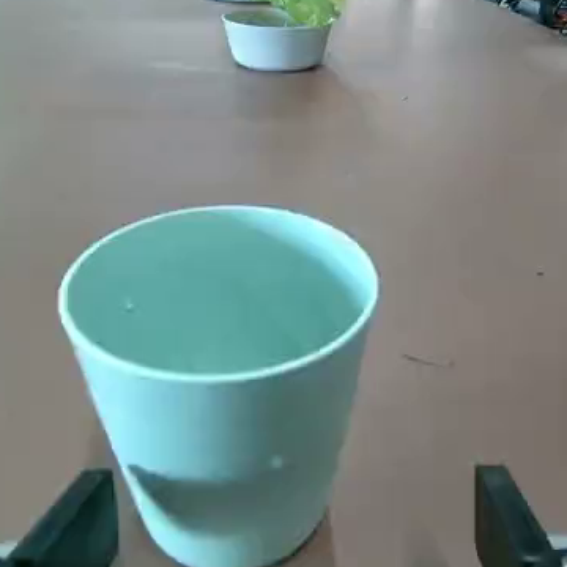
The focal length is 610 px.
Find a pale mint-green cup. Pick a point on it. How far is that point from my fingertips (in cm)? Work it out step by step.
Where the fingertips would meet: at (301, 470), depth ~ 15.6 cm
Pale mint-green cup: at (219, 386), depth ~ 11.9 cm
Forward = object depth - fingertip depth = 11.9 - 15.6 = -3.7 cm
Right of the fingertips ~ -1.4 cm
Down from the fingertips ~ -2.9 cm
Distance = sqrt(forward**2 + right**2 + down**2) = sqrt((-3.7)**2 + (-1.4)**2 + (-2.9)**2) = 4.9 cm
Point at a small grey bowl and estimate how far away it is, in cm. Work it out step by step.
Pixel: (277, 41)
Opposite edges: (224, 29), (325, 53)
Size in pixels = sqrt((325 - 224)**2 + (53 - 29)**2) = 104 px
Actual size ~ 10.8 cm
Distance = focal length * actual size / size in pixels = 610 * 10.8 / 104 = 63.3 cm
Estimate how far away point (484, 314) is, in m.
0.284
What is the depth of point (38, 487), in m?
0.191
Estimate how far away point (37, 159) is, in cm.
41.7
